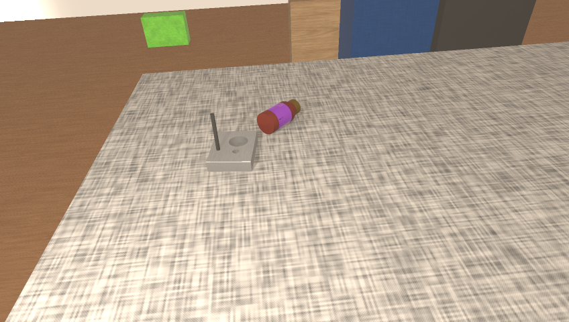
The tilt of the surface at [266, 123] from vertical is 0°.
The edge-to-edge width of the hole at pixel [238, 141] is 0.03m.
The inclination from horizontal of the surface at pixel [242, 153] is 1°.
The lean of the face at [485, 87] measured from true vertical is 90°.
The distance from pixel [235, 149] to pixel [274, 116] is 0.10m.
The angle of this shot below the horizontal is 35°.
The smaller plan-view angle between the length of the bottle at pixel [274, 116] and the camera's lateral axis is 50°.
